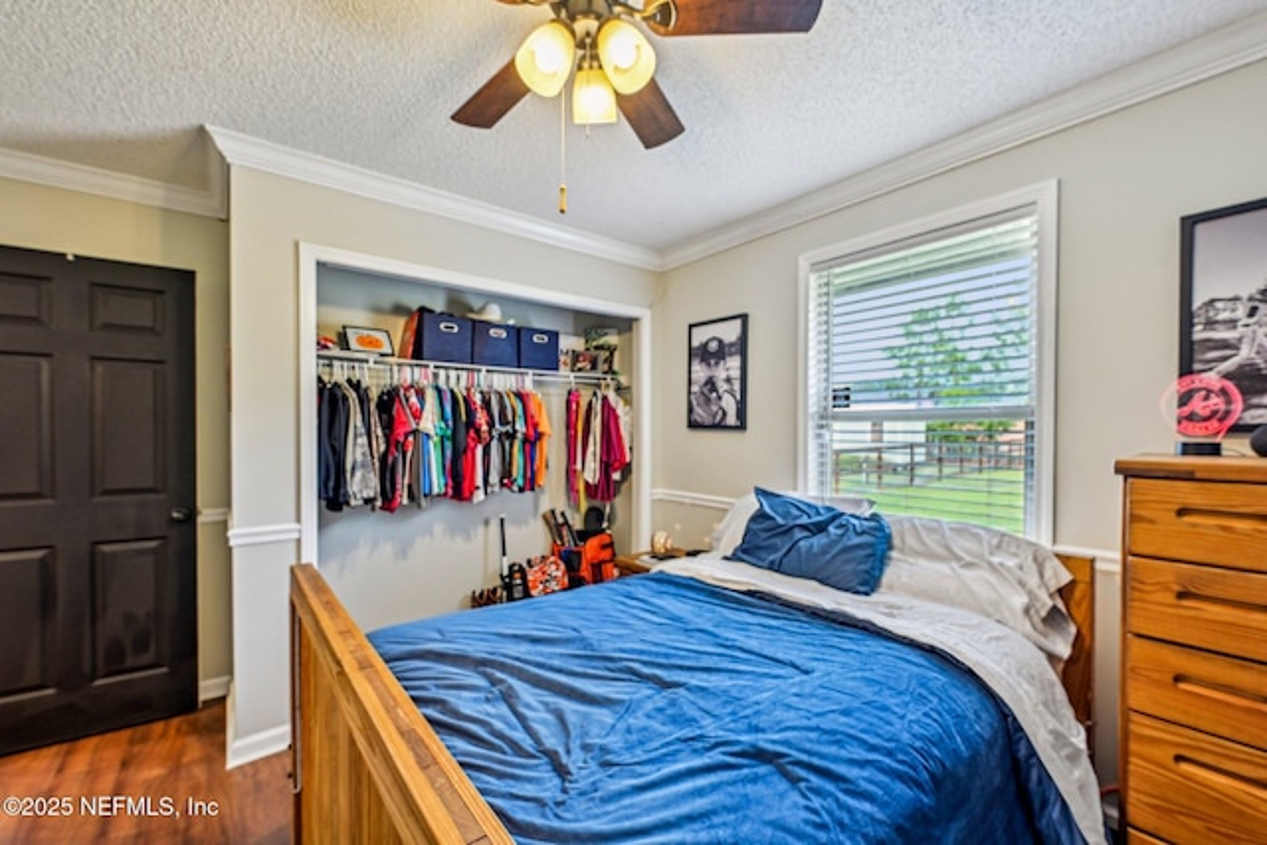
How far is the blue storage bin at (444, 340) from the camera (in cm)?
307.0
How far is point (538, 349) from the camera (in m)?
3.473
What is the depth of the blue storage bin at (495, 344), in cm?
327.5
